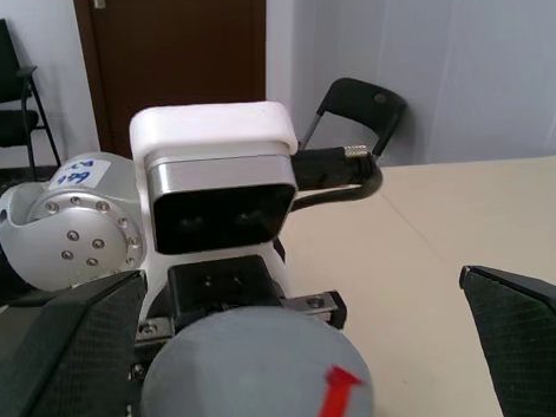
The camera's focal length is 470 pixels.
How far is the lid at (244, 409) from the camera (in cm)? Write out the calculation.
True size ≈ 4.3 cm
Opposite edges: (142, 409), (371, 409)
Size in the image = 371 - 142 = 229 px
Distance = focal length · true size / size in the image = 470 · 4.3 / 229 = 8.8 cm
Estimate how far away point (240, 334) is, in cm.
9.5
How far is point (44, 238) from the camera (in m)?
0.222
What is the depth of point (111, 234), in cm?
22.2
